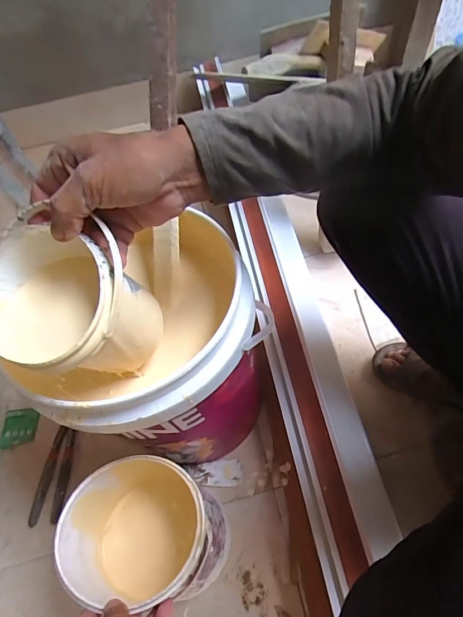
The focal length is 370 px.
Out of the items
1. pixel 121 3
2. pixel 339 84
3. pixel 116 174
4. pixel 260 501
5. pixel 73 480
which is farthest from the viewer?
pixel 121 3

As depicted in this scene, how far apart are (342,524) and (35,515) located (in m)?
0.52

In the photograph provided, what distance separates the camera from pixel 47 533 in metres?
0.61

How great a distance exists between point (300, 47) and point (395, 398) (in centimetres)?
110.6

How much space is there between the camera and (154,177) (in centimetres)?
32.9

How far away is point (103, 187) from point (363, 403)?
533 mm

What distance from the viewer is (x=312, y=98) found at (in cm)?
35.8

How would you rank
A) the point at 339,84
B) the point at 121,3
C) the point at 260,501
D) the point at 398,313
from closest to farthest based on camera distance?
the point at 339,84, the point at 398,313, the point at 260,501, the point at 121,3

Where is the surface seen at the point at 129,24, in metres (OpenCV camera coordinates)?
(-0.224, -0.671, 1.144)

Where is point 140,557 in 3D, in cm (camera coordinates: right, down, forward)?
(-12.5, 35.8, 48.0)

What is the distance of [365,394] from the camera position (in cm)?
64.4

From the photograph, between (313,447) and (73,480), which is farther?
(73,480)

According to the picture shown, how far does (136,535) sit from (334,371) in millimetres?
433

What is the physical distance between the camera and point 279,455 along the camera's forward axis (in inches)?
23.26

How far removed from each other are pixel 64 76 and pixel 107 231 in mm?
1014

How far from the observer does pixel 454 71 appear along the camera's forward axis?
0.983 ft

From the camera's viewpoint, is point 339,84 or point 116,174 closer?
point 116,174

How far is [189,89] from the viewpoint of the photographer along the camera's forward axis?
1107 mm

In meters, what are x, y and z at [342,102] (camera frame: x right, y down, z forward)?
(0.105, -0.171, 0.355)

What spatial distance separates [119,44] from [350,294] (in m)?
0.96

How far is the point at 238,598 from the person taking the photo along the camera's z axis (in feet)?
1.59

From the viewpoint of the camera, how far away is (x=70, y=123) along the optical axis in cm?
130.3

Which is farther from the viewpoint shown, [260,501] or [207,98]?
[207,98]
